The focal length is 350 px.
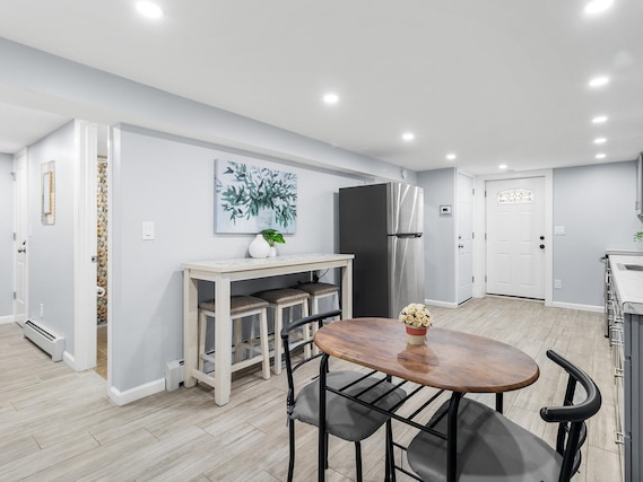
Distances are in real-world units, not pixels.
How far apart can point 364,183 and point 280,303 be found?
2.49m

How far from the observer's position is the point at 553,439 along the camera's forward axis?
1.98 metres

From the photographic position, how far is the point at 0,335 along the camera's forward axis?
401 cm

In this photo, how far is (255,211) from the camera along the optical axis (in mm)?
3289

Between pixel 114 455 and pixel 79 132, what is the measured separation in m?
2.52

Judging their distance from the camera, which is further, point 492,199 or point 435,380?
point 492,199

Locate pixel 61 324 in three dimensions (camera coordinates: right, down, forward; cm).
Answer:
(-242, 78, 331)

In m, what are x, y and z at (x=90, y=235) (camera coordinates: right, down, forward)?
(-1.98, -0.05, 3.04)

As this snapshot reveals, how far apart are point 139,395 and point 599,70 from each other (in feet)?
12.2

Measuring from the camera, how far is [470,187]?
19.2 ft

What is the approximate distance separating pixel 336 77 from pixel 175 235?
1.66m

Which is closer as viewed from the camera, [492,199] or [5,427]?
[5,427]

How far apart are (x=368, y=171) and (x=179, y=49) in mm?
2968

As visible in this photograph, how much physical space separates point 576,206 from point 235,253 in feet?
16.2

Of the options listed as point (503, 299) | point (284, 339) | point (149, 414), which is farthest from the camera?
point (503, 299)

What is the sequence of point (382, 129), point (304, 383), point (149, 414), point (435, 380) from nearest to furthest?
point (435, 380)
point (149, 414)
point (304, 383)
point (382, 129)

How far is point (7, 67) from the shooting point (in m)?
1.81

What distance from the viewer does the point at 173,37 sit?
178 cm

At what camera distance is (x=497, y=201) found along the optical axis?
5928 mm

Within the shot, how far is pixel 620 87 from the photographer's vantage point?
2295mm

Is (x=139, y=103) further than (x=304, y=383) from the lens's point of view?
No

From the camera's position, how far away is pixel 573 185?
503 centimetres

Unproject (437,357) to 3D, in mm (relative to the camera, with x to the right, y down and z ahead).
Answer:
(438, 437, 1287)
